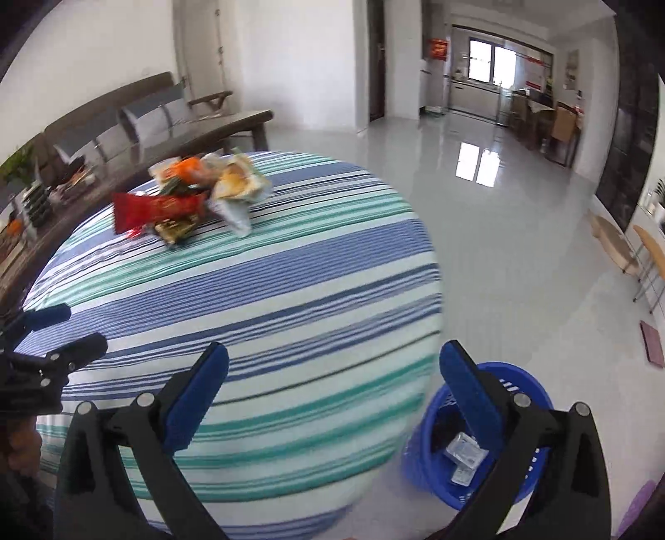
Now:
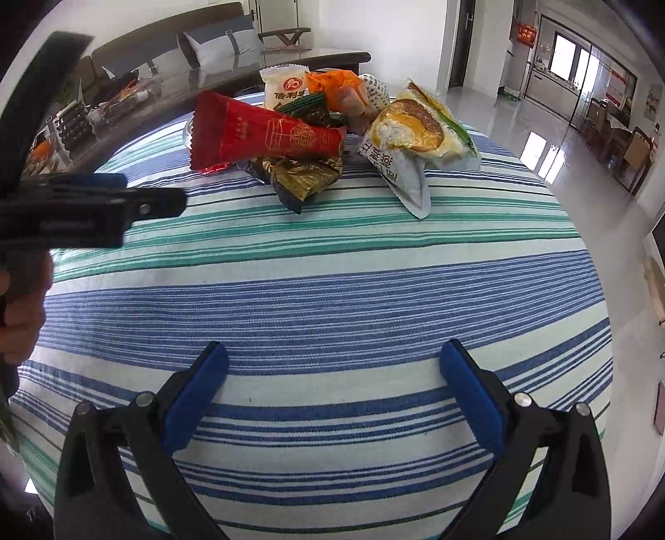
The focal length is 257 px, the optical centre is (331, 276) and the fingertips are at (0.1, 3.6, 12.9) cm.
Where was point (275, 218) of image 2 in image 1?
[164, 257]
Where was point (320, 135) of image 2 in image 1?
[183, 202]
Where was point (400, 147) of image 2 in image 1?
[221, 197]
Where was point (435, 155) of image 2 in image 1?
[243, 195]
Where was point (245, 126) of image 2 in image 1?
[138, 208]
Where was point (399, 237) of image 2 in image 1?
[227, 252]
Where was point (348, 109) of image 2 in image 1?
[200, 181]
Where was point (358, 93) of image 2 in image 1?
[199, 171]
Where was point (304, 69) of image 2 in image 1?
[174, 161]
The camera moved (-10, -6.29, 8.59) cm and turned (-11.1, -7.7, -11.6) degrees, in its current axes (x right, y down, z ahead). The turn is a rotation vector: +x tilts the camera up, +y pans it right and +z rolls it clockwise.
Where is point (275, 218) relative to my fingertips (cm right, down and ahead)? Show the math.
Match in image 1: (164, 257)
Lens distortion: too large to triangulate
Estimated depth ≈ 16.2 cm
Right of the camera = (x − centre x) × depth ÷ focal length = (275 − 331) × 16.2 ÷ 257 = -3.5 cm
Down from the camera = (y − centre y) × depth ÷ focal length = (218 − 276) × 16.2 ÷ 257 = -3.7 cm
Offset = (right, down, depth) − fingertips = (-3.5, -3.7, 16.2) − (0.1, 3.6, 12.9) = (-3.6, -7.3, 3.3) cm
Between the fingers? no
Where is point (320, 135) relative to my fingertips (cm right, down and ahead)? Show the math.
Match in image 1: (183, 202)
Lens distortion: too large to triangulate
Estimated depth ≈ 15.4 cm
Right of the camera ≈ -0.7 cm
Down from the camera ≈ -9.5 cm
Offset = (right, down, depth) − fingertips = (-0.7, -9.5, 15.4) − (0.1, 3.6, 12.9) = (-0.8, -13.1, 2.5) cm
Between the fingers? no
